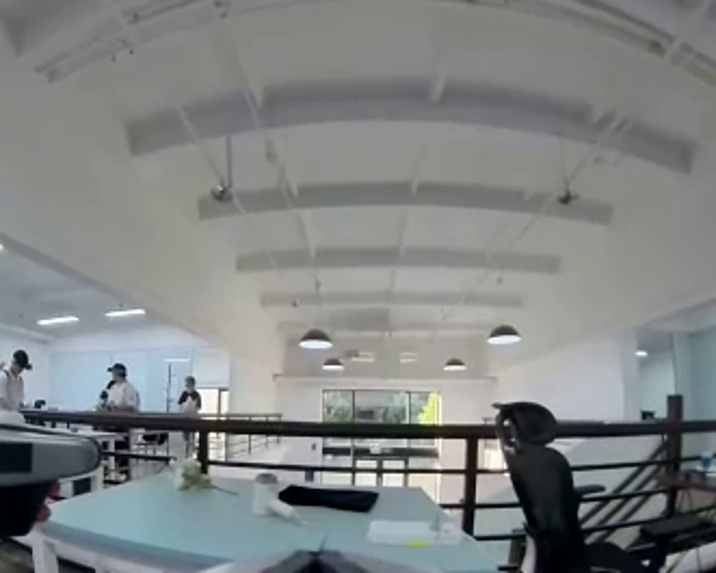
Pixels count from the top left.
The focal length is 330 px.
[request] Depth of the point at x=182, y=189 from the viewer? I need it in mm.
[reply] 3827 mm
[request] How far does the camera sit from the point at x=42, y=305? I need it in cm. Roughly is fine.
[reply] 494 cm
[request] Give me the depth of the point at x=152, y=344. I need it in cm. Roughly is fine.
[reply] 517 cm
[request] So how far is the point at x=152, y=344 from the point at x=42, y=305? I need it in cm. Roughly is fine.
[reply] 271 cm
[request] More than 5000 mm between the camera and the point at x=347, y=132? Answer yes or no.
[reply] no
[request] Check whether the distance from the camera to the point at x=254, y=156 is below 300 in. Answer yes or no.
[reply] yes
